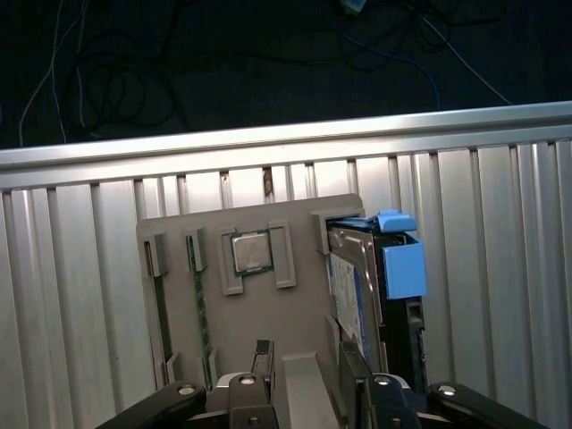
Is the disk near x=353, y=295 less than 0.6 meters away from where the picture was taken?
Yes.

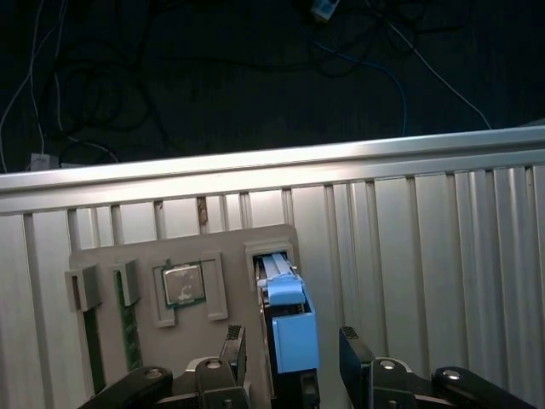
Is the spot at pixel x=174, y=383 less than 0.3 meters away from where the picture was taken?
Yes.

